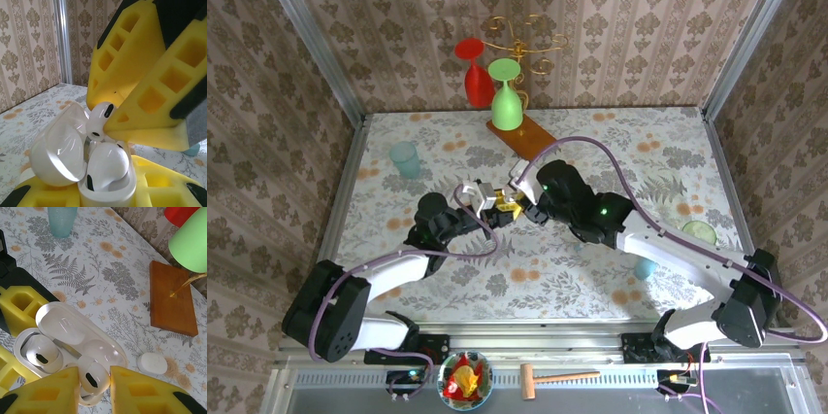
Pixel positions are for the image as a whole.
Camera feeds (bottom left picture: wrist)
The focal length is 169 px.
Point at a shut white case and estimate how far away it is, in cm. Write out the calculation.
Position in the image: (151, 363)
Edges: (137, 364), (167, 364)
Size in the image = 167 - 137 = 30 px
Actual size ~ 6.2 cm
Depth = focal length * actual size / size in the image = 169 * 6.2 / 30 = 34.9 cm
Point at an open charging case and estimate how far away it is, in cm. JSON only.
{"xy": [65, 324], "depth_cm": 9.5}
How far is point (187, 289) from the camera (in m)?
0.476
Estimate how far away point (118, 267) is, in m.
0.477
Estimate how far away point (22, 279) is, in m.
0.102
